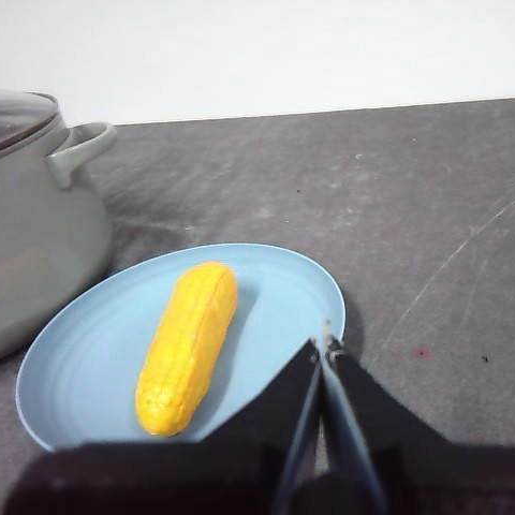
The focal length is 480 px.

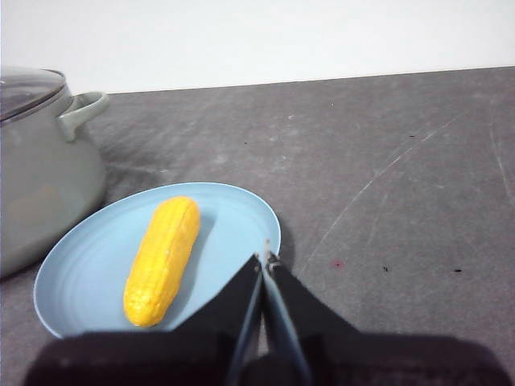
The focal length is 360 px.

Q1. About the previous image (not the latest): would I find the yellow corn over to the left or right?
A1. left

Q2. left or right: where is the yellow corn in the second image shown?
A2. left

